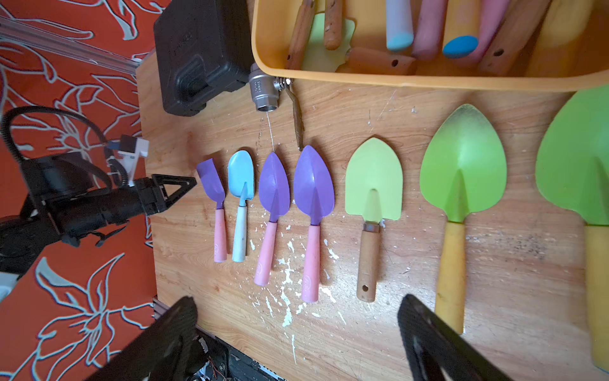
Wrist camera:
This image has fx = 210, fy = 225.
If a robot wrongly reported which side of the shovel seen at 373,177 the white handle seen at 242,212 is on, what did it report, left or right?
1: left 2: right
2
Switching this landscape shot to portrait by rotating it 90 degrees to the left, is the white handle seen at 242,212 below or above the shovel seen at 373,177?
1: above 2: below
2
